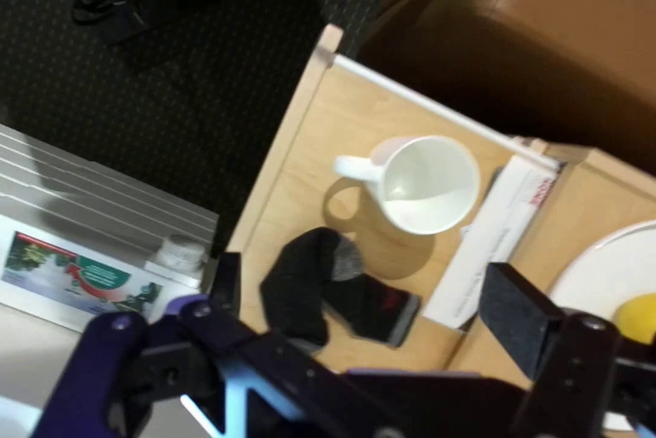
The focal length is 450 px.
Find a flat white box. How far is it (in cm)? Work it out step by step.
Location: (491, 244)
Opposite edges: (441, 323), (533, 164)
Apparent span = sqrt((533 - 441)^2 + (323 - 164)^2) = 184 px
True span: about 20.7 cm
Depth = focal length * true span / apparent span = 450 * 20.7 / 184 = 50.6 cm
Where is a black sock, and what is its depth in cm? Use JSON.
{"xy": [297, 286], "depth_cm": 49.4}
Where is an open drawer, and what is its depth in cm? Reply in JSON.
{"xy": [314, 122], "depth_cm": 48.2}
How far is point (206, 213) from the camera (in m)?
1.027
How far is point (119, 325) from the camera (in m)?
0.104
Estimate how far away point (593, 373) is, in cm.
9.0
